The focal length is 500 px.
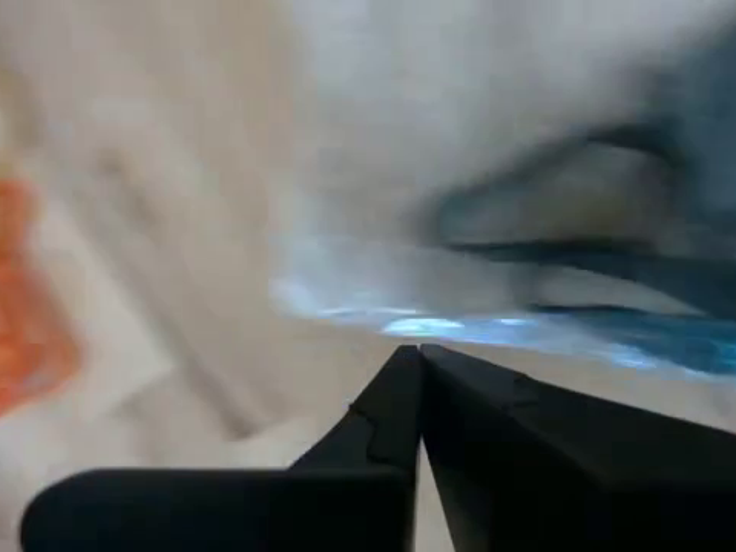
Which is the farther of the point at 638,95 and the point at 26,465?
the point at 26,465

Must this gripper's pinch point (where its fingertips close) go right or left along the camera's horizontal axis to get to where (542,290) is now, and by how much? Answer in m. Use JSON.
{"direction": "right", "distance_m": 0.033}

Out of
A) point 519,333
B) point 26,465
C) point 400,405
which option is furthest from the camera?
point 26,465

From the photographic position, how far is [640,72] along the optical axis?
10.8 centimetres

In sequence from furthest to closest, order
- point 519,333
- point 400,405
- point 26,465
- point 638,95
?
point 26,465, point 519,333, point 638,95, point 400,405

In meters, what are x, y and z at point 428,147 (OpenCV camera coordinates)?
(0.015, -0.032, 0.122)

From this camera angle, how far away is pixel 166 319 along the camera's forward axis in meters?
0.155

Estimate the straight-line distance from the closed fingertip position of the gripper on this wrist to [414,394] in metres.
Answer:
0.031

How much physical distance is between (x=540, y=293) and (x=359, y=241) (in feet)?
0.159

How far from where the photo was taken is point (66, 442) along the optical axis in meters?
0.180

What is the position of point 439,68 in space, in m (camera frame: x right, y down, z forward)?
(0.017, -0.049, 0.117)

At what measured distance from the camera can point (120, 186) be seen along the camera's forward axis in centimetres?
14.6

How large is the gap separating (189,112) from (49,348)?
9.5cm

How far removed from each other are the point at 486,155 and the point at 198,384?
0.366 ft

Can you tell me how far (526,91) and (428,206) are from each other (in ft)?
0.114

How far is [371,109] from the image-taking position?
0.123m

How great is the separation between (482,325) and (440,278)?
17mm

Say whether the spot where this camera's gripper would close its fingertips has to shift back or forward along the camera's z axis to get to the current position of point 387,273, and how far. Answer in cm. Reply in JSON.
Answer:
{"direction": "forward", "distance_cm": 2.5}

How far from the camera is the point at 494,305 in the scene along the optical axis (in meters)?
0.129

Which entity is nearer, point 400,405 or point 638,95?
point 400,405

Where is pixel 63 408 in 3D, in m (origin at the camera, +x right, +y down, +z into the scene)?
(-0.109, 0.047, 0.176)

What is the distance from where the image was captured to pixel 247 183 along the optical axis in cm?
13.6

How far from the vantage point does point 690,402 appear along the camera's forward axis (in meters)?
0.124

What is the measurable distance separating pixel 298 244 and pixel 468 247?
4.6 centimetres

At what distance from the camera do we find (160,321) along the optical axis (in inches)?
6.13

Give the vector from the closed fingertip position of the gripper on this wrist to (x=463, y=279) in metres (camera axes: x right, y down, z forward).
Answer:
(0.014, -0.018, 0.020)

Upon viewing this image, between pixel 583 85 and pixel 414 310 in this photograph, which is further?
pixel 414 310
